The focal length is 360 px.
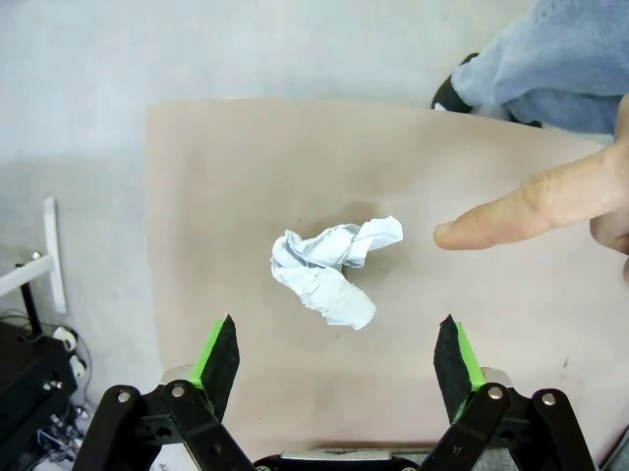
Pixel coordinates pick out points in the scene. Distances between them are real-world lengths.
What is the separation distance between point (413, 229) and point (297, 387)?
0.136m

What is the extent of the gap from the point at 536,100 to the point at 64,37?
161.8 centimetres

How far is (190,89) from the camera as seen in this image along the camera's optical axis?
1.003m

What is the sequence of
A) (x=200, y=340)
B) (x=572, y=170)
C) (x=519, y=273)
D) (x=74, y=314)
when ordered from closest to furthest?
(x=572, y=170)
(x=519, y=273)
(x=200, y=340)
(x=74, y=314)

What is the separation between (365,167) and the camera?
20.1 centimetres

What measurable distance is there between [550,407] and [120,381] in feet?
5.433

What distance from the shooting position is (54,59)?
0.989 metres

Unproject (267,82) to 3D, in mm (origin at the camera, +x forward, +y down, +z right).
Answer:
(987, -471, -152)

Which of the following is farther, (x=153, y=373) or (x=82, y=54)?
(x=153, y=373)

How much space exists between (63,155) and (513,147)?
4.688ft

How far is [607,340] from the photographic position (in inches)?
8.73

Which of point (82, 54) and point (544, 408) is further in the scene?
point (82, 54)

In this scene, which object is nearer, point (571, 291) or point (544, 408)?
point (544, 408)

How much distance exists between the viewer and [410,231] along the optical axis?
0.209 meters

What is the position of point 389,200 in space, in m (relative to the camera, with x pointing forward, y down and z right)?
(0.205, -0.024, 0.041)

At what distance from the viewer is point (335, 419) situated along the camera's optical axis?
0.246 m

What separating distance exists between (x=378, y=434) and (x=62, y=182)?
139.3cm

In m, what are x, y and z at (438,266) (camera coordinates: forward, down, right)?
(0.213, 0.016, 0.074)

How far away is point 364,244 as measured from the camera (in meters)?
0.184

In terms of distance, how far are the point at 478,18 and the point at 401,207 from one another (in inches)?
41.65

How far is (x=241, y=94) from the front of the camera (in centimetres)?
99.9

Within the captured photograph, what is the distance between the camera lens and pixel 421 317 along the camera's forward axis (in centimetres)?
22.2

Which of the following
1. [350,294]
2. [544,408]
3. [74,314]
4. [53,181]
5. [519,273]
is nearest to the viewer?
[544,408]
